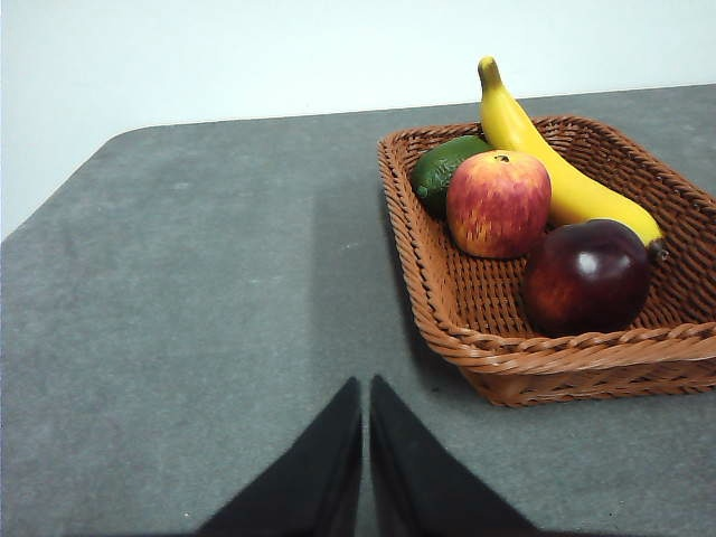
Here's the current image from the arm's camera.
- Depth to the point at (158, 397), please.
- ~28.0 cm
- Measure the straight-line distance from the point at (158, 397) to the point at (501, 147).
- ~30.4 cm
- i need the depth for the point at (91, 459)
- ~24.9 cm
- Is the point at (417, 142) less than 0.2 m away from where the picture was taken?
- no
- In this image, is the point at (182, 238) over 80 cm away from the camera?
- no
